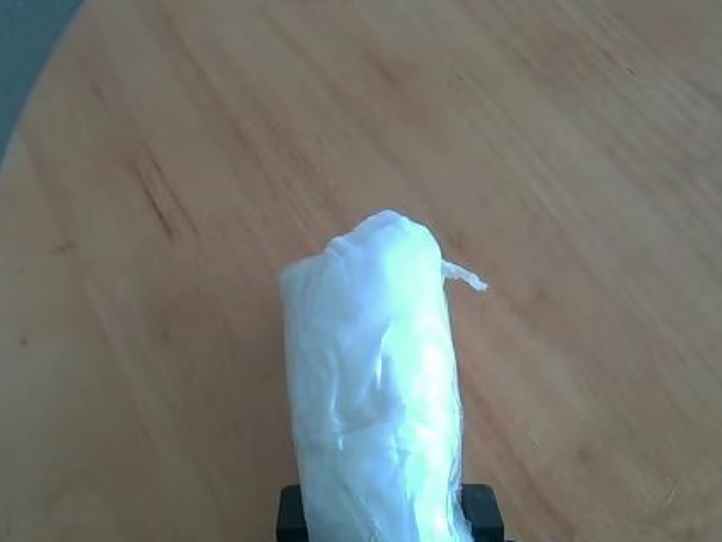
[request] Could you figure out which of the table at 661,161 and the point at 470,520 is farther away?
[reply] table at 661,161
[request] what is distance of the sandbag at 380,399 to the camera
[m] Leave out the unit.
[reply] 0.154
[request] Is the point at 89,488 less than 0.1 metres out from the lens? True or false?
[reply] false
